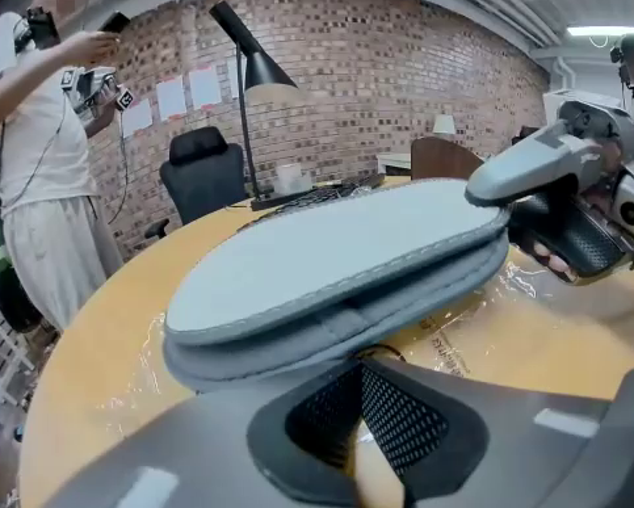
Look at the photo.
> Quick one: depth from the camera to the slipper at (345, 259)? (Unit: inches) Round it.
approx. 4in
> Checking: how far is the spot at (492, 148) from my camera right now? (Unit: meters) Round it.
approx. 1.72m
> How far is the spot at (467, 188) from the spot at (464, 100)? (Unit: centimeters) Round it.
approx. 248cm
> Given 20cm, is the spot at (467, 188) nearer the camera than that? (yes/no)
yes
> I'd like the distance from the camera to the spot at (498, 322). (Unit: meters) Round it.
approx. 0.10m
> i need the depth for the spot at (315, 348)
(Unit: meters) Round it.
approx. 0.08m
